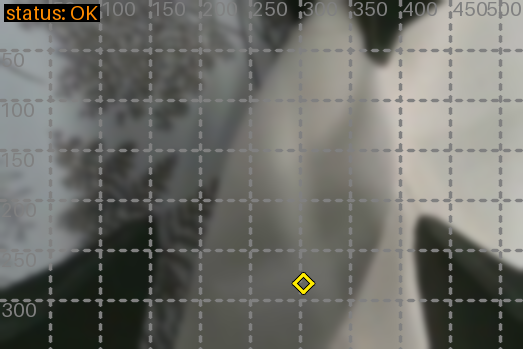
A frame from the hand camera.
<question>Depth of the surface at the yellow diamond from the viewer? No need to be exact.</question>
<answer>~6 inches</answer>
